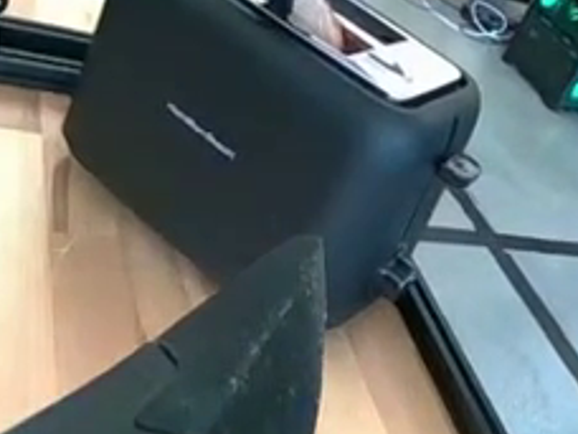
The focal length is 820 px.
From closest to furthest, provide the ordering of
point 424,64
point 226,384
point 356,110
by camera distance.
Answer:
point 226,384 → point 356,110 → point 424,64

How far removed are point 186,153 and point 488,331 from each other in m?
1.721

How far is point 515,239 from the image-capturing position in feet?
8.361

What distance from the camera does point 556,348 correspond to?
2.163m

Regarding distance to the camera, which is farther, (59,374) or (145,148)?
(145,148)

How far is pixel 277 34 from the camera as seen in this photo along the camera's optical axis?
0.469 metres

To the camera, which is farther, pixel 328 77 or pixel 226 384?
pixel 328 77

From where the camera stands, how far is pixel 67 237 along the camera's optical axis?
0.544 m

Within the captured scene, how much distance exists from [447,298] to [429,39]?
191.4cm

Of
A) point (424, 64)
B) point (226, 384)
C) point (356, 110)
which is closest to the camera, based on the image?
point (226, 384)

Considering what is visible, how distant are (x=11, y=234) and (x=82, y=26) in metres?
0.272

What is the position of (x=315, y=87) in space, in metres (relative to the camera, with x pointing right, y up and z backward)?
(0.016, 0.073, -0.457)

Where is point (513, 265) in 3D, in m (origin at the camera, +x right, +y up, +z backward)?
(0.675, -0.143, -2.429)

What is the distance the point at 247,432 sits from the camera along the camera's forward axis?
76 millimetres

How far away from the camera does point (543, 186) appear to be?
292.3 cm

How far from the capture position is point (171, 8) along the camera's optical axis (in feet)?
1.635

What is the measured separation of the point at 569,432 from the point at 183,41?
5.538 ft

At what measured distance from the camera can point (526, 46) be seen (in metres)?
3.836

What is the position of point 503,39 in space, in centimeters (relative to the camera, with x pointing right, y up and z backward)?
(112.3, 92.7, -414.8)

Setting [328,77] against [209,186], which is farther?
[209,186]

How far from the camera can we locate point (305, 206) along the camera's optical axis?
18.97 inches

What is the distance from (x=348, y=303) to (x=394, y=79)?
0.487 feet
